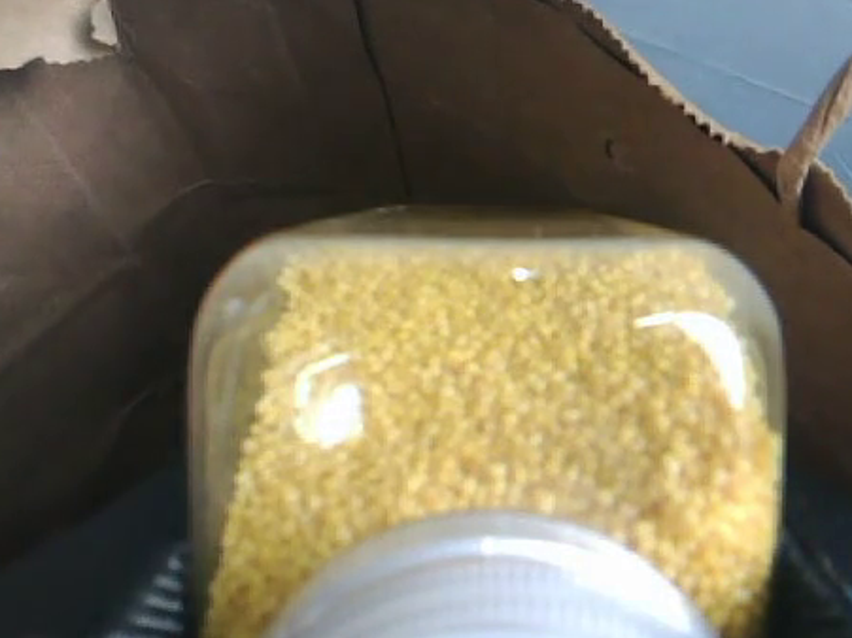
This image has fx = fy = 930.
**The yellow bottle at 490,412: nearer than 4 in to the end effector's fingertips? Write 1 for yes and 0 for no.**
1

